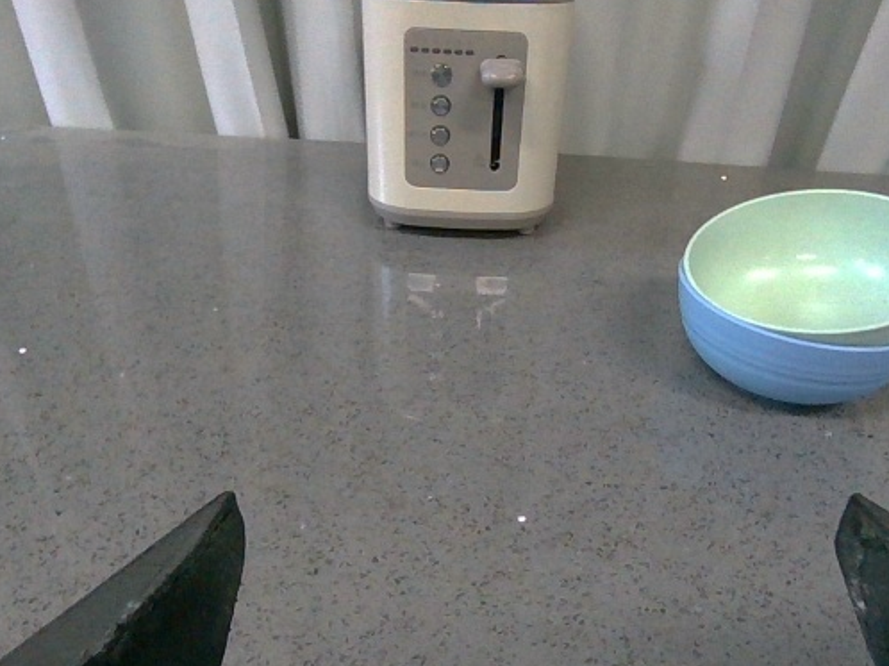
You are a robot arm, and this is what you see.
> From this vantage point, how far off is the blue bowl located at [766, 363]?
A: 0.175 m
B: 1.573 m
C: 0.364 m
D: 0.757 m
C
> How much farther forward along the approach axis is the green bowl located at [818, 265] than the fingertips?
A: 0.335 m
B: 0.171 m
A
> Does aligning the hand with the green bowl located at [818, 265] involve moving right?
A: No
B: Yes
B
> Align with the blue bowl located at [766, 363]: left or right?
A: right
B: left
A
